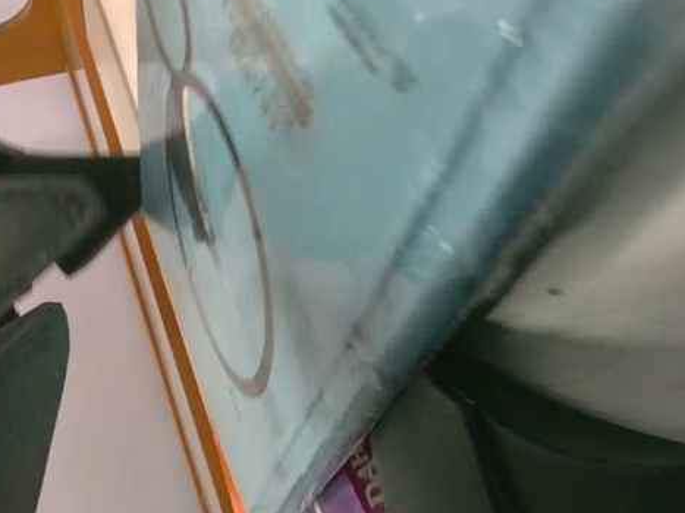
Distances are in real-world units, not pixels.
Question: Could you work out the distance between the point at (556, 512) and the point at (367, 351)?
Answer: Around 52 millimetres

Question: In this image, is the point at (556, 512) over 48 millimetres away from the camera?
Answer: Yes

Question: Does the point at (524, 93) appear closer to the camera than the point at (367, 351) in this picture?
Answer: Yes

